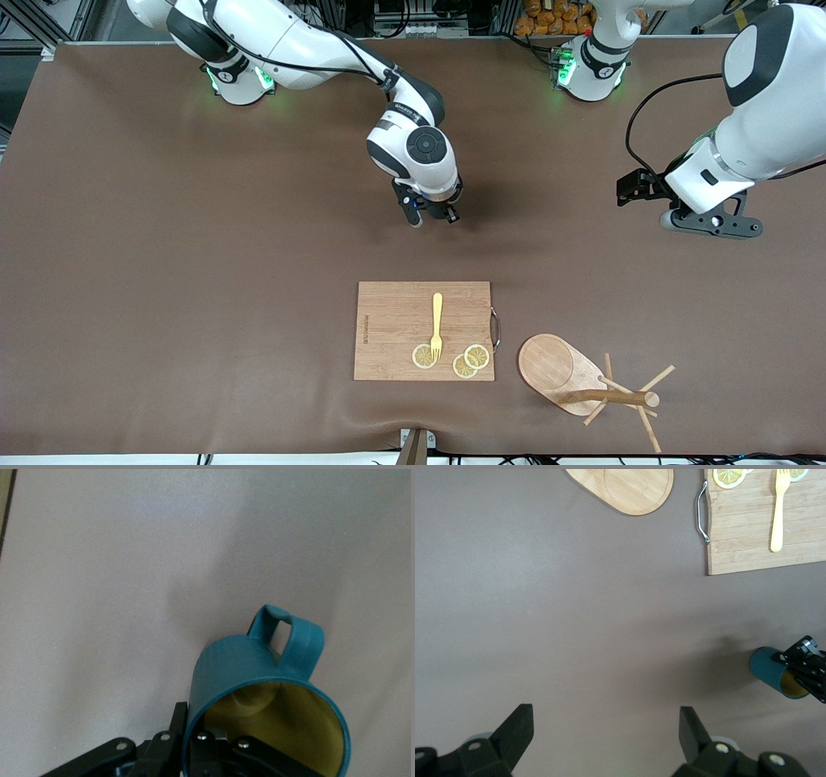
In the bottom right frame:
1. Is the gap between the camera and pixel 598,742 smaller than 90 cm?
yep
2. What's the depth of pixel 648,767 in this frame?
Looks like 60.5 cm.
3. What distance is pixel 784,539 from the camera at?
Around 49.0 cm.
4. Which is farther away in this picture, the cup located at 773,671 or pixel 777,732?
Pixel 777,732 is the more distant one.
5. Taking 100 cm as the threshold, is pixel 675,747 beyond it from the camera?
nope
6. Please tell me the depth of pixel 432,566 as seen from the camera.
Its depth is about 47.4 cm.
